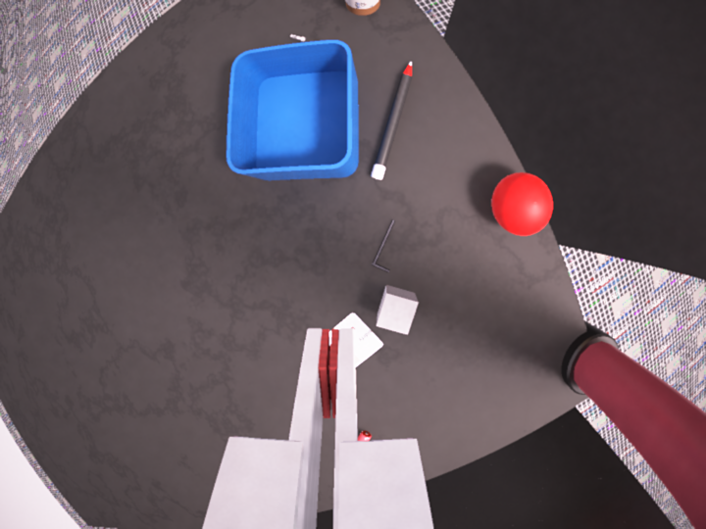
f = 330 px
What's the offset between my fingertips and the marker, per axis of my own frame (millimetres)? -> Right 54 millimetres, up 72 millimetres, forward 288 millimetres.
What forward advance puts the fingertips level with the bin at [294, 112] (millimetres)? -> Around 315 millimetres.
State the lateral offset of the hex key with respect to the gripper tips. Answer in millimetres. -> Right 42 millimetres.
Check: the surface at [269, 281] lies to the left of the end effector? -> Yes.
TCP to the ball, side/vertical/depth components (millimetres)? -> Right 172 millimetres, up 5 millimetres, forward 203 millimetres.
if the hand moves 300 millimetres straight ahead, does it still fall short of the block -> No.
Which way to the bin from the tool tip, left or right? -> Left.
